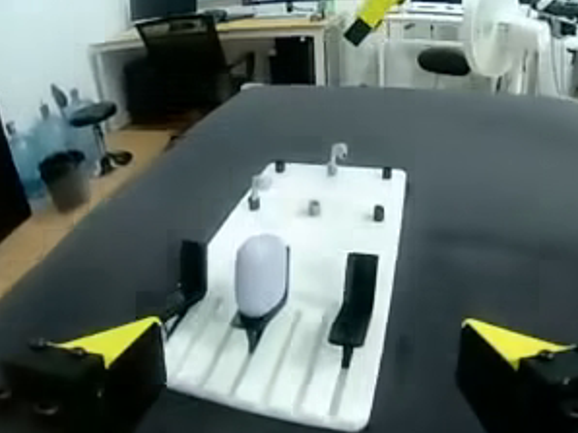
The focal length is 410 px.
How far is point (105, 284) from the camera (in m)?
0.307
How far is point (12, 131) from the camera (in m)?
1.913
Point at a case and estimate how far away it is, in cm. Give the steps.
Location: (262, 268)
Opposite edges: (260, 233), (260, 319)
Apparent size = 319 − 233 = 86 px
True size ≈ 5.3 cm
Distance = focal length × true size / apparent size = 410 × 5.3 / 86 = 25.3 cm
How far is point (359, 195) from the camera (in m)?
0.402
